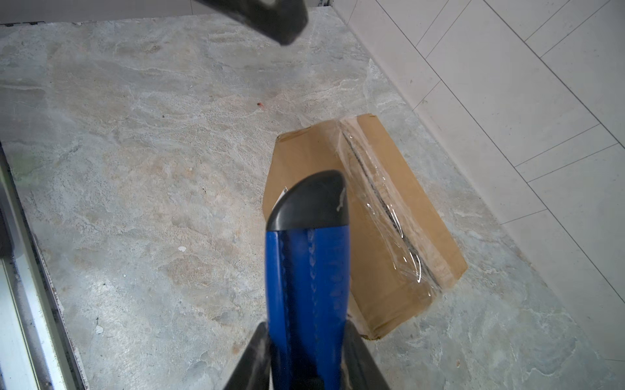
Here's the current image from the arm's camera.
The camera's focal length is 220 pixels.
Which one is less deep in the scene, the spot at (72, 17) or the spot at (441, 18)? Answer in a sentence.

The nearer one is the spot at (72, 17).

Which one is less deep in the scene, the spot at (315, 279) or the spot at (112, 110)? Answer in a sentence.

The nearer one is the spot at (315, 279).

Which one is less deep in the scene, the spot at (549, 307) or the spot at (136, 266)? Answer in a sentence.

The nearer one is the spot at (136, 266).

